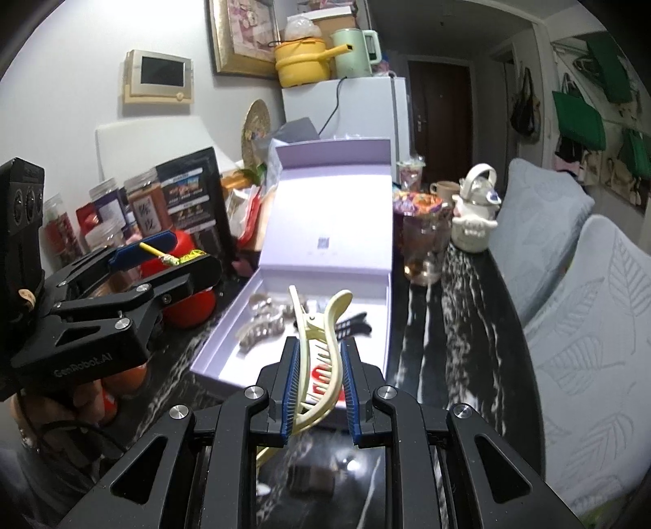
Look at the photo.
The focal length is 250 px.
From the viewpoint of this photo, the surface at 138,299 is 89 mm away.
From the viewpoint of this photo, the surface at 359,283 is 393 mm away.
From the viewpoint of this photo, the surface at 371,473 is 194 mm away.
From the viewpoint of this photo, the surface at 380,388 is 74 mm away.
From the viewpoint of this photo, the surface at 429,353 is 309 mm away.
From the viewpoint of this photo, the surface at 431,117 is 2787 mm away.
